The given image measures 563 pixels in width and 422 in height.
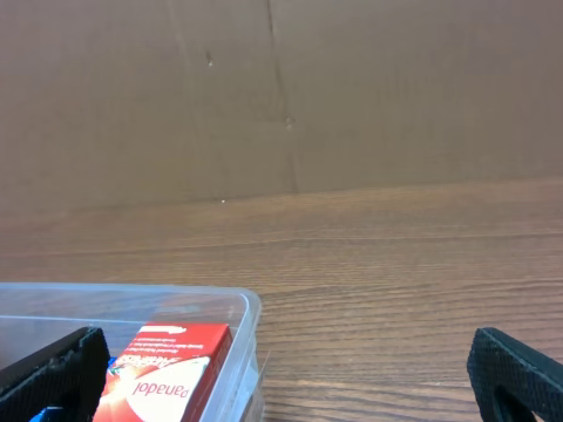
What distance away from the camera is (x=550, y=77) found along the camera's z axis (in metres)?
0.504

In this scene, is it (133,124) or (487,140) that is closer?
(487,140)

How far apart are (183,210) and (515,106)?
533 mm

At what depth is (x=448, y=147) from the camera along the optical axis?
0.568 m

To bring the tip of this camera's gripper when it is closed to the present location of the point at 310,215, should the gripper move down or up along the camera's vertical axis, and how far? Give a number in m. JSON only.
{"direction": "up", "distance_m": 0.028}

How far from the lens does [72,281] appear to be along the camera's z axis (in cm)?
49.8

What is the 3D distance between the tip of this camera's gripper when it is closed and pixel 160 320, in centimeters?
22.3

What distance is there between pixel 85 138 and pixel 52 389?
66.5cm

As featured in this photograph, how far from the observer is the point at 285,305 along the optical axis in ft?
1.291

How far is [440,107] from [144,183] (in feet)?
1.639

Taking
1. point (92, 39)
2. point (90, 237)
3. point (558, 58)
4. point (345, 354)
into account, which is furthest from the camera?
point (90, 237)

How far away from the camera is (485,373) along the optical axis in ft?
0.286

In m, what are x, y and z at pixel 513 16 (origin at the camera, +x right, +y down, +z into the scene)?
(0.296, -0.248, 0.478)

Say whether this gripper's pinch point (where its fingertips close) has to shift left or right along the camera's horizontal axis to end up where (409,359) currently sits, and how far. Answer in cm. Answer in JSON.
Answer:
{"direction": "right", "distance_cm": 10.5}

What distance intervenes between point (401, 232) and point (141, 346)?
1.114 ft

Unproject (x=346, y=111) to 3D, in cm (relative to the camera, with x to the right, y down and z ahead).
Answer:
(9.7, -14.8, 56.6)

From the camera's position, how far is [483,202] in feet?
1.715

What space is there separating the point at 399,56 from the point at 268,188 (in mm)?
283

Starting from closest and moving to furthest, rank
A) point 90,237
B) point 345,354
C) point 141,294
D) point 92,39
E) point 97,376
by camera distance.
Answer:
point 97,376
point 141,294
point 345,354
point 92,39
point 90,237

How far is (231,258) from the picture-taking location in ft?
1.617

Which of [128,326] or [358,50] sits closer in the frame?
[128,326]

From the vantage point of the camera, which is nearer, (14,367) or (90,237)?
(14,367)

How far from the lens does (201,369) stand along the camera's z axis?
235 mm

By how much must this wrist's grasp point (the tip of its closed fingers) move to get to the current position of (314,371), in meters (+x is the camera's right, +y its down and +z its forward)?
(0.028, 0.098, 0.219)

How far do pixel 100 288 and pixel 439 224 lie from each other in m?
0.396

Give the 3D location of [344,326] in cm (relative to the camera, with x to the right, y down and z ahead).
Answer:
(5.8, 10.7, 35.4)

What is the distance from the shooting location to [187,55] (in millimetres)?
560
